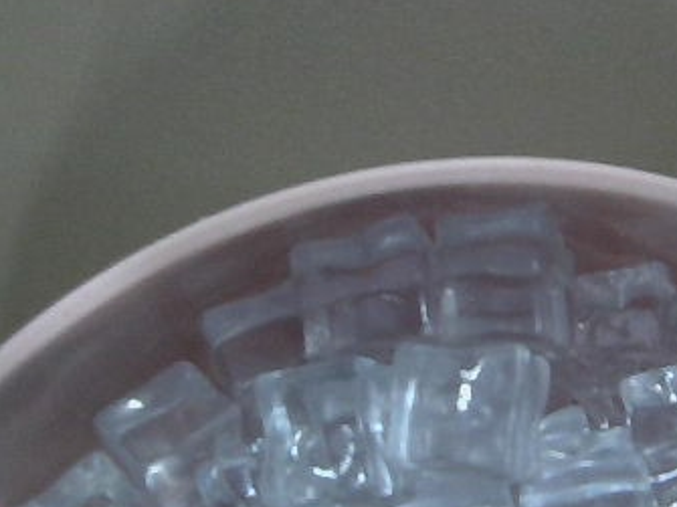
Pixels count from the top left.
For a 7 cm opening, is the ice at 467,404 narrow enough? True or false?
True
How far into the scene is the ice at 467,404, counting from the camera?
The ice at 467,404 is at a depth of 16.5 cm.
